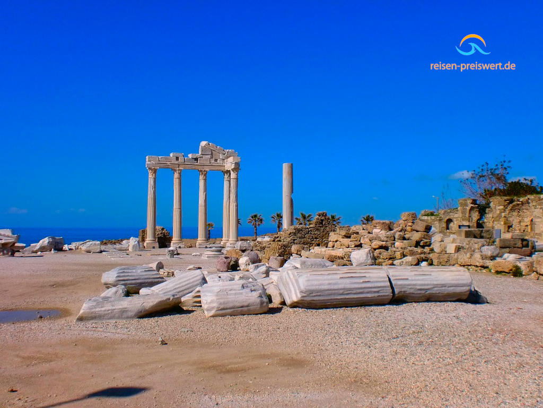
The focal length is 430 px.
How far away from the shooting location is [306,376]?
188 inches

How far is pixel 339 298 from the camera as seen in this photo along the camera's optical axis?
7.96 metres

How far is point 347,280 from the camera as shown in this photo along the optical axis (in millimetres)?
8117

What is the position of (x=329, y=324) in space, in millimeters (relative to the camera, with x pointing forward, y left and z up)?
(6926, -925, -1940)

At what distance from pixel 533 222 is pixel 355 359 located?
1869 centimetres

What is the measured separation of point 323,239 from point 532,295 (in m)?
9.44

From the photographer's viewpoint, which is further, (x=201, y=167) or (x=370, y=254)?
(x=201, y=167)

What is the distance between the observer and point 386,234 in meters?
15.4

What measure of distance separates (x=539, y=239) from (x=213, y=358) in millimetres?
19017

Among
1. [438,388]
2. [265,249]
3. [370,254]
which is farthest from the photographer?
[265,249]

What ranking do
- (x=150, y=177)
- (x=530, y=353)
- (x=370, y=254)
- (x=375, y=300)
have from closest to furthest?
(x=530, y=353) → (x=375, y=300) → (x=370, y=254) → (x=150, y=177)

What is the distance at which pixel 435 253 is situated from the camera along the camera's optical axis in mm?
14562

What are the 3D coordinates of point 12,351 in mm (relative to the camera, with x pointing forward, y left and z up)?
(5738, 3445, -1961)

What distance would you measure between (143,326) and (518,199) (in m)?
20.9

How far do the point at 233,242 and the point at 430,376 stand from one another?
26214 millimetres

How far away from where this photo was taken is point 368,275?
8.29 m

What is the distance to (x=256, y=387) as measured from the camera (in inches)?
177

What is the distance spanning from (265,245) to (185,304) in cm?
1048

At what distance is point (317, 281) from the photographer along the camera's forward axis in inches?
314

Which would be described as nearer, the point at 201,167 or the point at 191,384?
the point at 191,384

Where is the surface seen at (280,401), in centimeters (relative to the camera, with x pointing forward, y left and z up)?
(416, -8, -190)

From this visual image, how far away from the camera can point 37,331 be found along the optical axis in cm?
674
